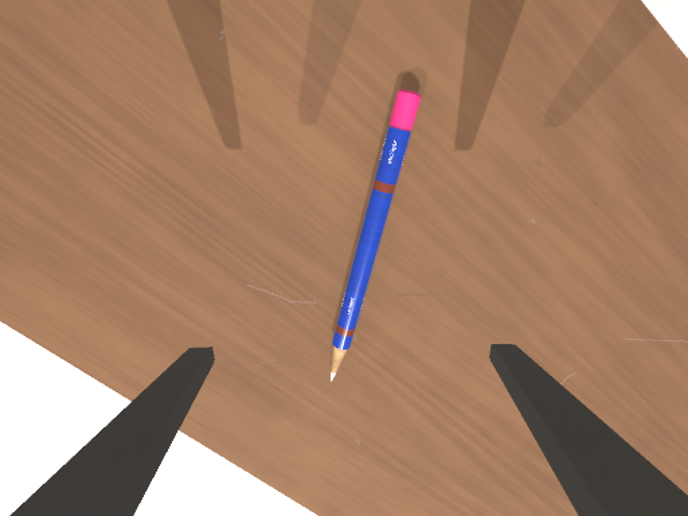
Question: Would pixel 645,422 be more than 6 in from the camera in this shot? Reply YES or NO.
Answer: YES

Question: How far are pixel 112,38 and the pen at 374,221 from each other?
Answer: It's about 5.1 in.

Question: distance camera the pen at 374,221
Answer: That's 6.5 in.

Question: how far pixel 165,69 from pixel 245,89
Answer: Looks like 1.3 in.

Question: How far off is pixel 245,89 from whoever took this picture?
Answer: Approximately 6.2 in.

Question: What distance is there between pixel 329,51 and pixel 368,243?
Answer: Somewhere around 3.2 in.

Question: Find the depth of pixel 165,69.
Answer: About 6.1 in.

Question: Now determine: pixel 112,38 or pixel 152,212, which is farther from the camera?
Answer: It would be pixel 152,212.

